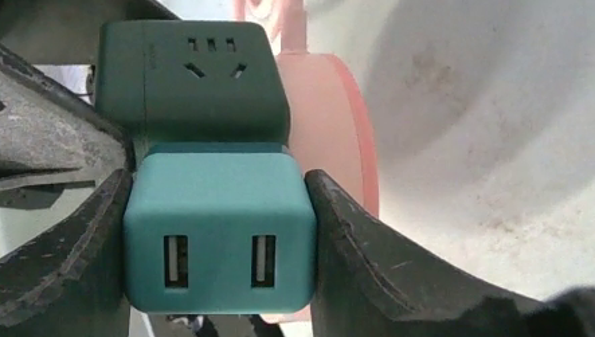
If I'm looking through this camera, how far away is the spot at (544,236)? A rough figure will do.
It's about 22 centimetres away.

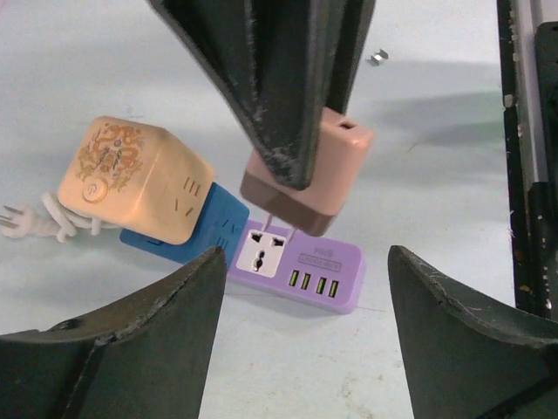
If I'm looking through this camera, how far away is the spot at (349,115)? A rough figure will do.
It's about 36 centimetres away.

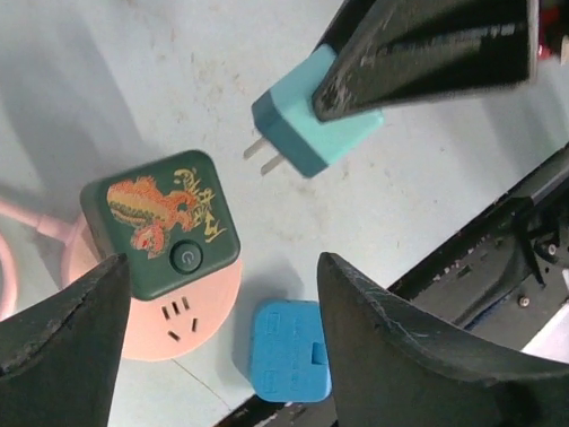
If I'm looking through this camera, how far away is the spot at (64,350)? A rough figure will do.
It's about 9 centimetres away.

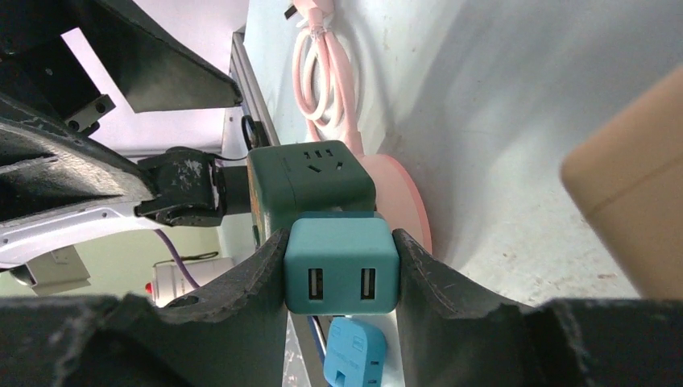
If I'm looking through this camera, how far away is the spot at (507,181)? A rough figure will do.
It's about 16 centimetres away.

